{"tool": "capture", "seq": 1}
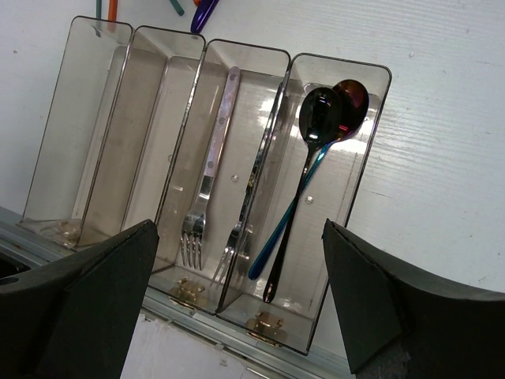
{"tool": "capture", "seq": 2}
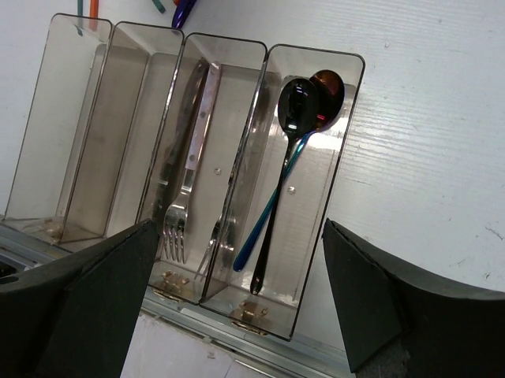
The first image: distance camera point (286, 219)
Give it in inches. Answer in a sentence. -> Point (286, 219) lies at roughly 11.8 inches from the camera.
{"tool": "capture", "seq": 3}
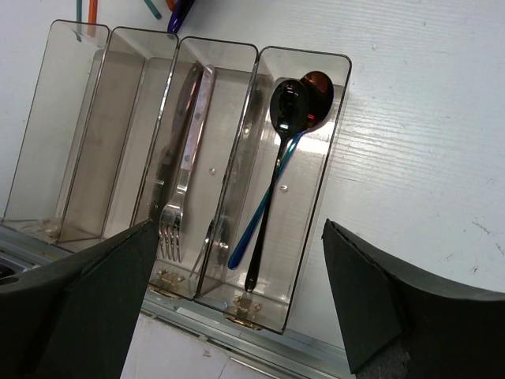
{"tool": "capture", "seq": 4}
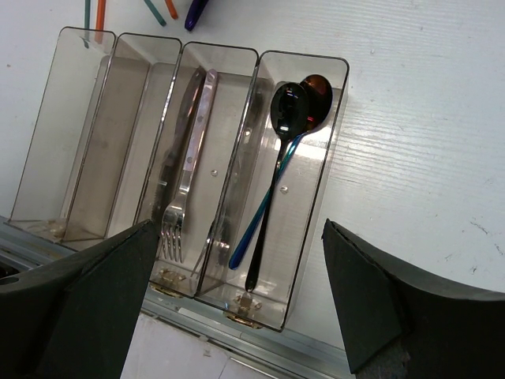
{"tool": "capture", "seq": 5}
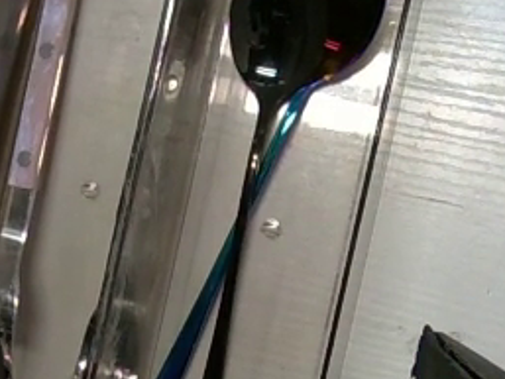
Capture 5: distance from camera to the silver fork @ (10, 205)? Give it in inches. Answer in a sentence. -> Seen from the camera, the silver fork @ (10, 205) lies at a depth of 12.6 inches.
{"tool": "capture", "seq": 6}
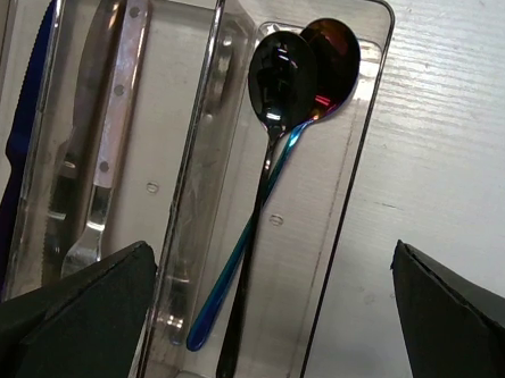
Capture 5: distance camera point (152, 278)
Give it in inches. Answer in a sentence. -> The camera is separated from point (152, 278) by 11.7 inches.
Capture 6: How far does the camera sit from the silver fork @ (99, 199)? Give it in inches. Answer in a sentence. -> The image puts the silver fork @ (99, 199) at a depth of 10.9 inches.
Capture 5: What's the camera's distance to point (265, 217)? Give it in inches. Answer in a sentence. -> From where the picture was taken, point (265, 217) is about 12.2 inches away.
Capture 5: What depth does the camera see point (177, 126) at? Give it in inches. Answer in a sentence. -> The z-distance from the camera to point (177, 126) is 11.6 inches.
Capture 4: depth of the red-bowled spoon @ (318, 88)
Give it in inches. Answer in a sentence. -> The distance from the camera to the red-bowled spoon @ (318, 88) is 11.3 inches.
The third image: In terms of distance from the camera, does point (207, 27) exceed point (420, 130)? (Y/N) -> Y
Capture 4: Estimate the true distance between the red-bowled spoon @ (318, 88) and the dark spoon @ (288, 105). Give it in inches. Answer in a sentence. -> The estimated distance from the dark spoon @ (288, 105) to the red-bowled spoon @ (318, 88) is 1.3 inches.
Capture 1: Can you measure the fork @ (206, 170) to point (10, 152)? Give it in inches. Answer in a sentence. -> The fork @ (206, 170) and point (10, 152) are 11.9 inches apart.
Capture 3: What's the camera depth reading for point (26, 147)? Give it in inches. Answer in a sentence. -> The distance between the camera and point (26, 147) comes out to 12.9 inches.
